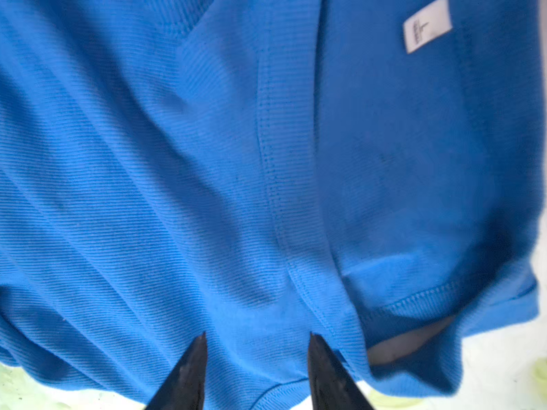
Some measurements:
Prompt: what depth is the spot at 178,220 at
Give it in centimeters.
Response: 10.7 cm.

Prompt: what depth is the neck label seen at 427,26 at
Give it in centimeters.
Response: 10.1 cm.

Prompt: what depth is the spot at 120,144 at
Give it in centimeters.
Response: 9.6 cm.

